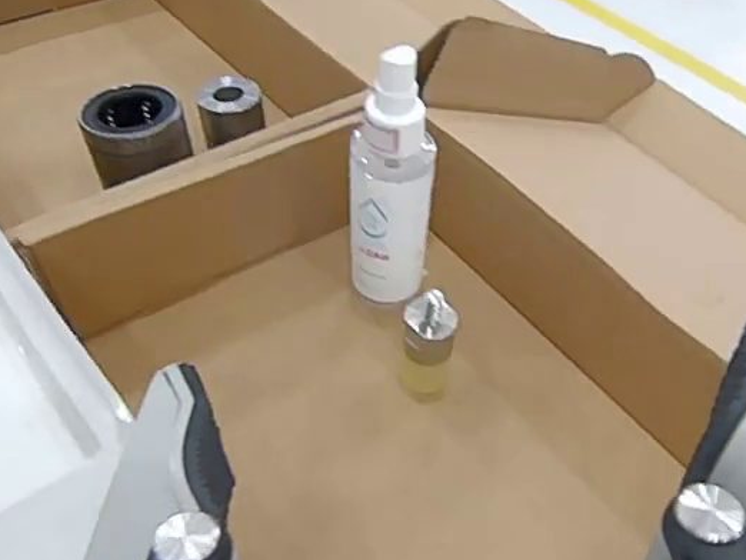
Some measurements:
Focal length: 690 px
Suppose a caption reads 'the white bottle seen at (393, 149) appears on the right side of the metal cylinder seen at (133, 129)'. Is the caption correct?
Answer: yes
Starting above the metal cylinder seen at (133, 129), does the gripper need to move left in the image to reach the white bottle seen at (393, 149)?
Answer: no
